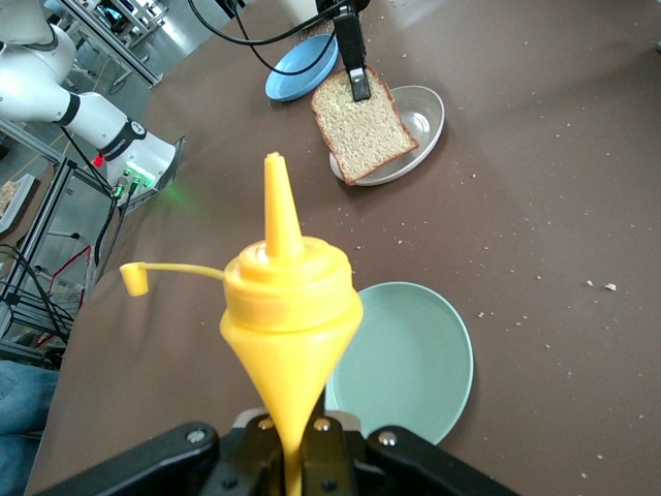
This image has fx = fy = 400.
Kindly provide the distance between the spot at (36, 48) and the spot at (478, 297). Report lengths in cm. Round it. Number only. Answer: 96
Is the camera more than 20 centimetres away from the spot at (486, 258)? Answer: Yes.
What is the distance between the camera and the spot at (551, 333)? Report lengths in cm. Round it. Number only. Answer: 39
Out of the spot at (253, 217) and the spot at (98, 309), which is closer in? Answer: spot at (253, 217)
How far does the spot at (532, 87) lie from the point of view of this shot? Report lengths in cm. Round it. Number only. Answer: 55
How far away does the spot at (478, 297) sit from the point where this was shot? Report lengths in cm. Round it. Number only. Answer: 44
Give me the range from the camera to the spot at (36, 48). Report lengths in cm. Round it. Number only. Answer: 80
